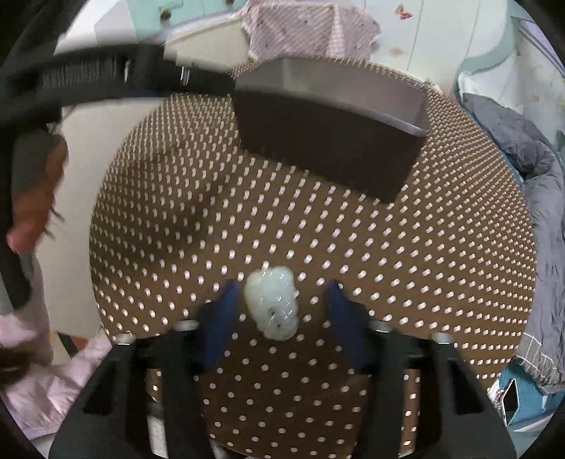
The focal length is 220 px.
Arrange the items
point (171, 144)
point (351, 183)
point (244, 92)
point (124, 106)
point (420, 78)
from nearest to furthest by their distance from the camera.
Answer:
point (244, 92) → point (351, 183) → point (171, 144) → point (124, 106) → point (420, 78)

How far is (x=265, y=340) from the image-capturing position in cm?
11.3

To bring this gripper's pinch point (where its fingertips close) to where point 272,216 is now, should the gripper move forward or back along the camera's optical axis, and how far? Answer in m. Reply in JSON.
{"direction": "forward", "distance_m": 0.026}

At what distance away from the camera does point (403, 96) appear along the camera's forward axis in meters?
0.147

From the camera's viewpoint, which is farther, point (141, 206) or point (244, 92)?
point (141, 206)

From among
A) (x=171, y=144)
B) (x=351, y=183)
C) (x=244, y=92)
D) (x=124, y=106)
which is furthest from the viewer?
(x=124, y=106)

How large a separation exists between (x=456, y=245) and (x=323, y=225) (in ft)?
0.371

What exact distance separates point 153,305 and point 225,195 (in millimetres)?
100

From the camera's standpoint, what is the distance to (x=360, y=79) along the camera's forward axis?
0.513 ft

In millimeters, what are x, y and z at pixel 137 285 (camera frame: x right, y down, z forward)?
(-108, 42, 134)

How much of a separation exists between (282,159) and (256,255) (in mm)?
84

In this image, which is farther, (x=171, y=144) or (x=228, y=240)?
(x=171, y=144)

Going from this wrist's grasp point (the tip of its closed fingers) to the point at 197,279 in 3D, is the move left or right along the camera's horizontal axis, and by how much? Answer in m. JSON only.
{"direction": "left", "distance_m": 0.057}

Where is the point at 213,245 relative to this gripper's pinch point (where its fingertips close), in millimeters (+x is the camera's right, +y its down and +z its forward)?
(-48, -26, 16)

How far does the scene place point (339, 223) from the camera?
0.485 feet

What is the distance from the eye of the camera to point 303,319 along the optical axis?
0.389ft

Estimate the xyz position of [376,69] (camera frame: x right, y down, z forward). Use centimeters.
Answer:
(18.3, -30.9, 30.2)

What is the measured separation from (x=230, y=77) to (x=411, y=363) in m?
0.159

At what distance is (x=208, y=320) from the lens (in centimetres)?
7.9

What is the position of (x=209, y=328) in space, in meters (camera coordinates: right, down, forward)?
(-0.028, 0.039, 0.075)

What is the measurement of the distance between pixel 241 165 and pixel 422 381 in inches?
7.50

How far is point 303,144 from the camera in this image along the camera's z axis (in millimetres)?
148

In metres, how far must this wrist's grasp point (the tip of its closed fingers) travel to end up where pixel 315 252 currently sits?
0.031

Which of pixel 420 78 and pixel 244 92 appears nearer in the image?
pixel 244 92

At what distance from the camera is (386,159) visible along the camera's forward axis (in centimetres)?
12.1

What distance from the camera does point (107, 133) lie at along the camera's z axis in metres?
0.477

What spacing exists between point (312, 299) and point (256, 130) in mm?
131
